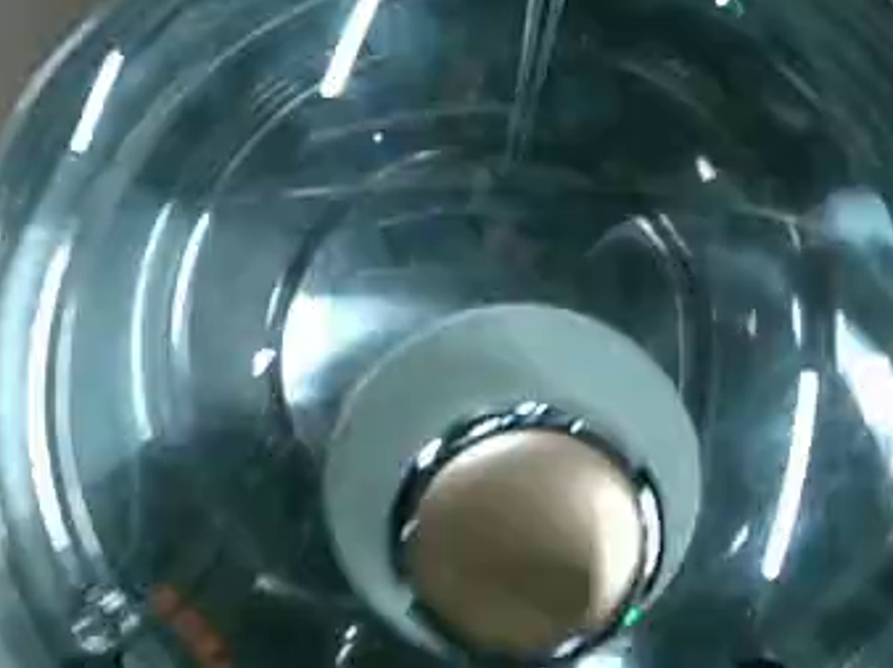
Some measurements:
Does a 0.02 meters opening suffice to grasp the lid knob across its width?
nope
